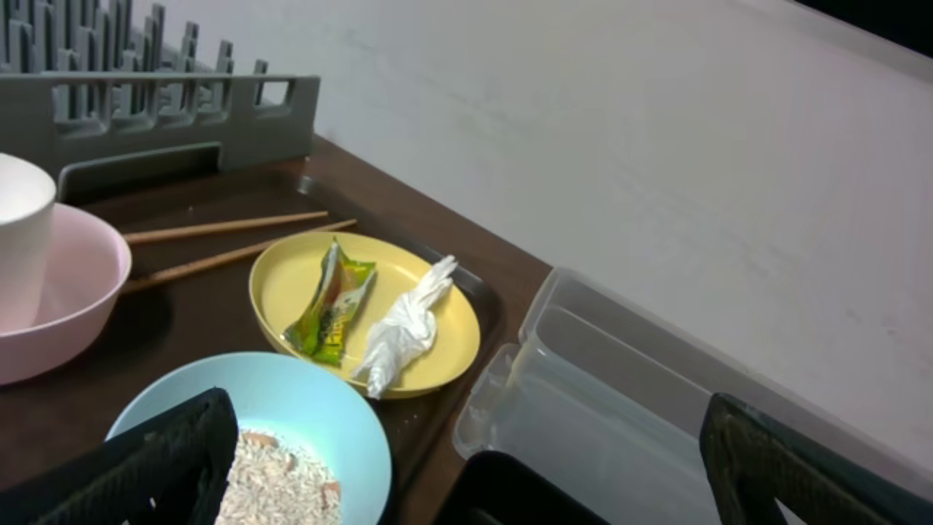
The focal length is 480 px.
[request] Relative to my fingertips, how far to the side is the light blue bowl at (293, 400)?
1: right by 0.094 metres
2: left by 0.094 metres
[reply] 2
[request] Still short of the white cup after the jaws advance 0.2 metres straight ahead?
1: No
2: Yes
[reply] 1
[request] Euclidean distance, fingertips → the rice?
1: 0.186 metres
2: 0.314 metres
[reply] 1
[request] The white cup, left or right of the fingertips, and how much?
1: right by 0.215 metres
2: left by 0.215 metres
[reply] 2
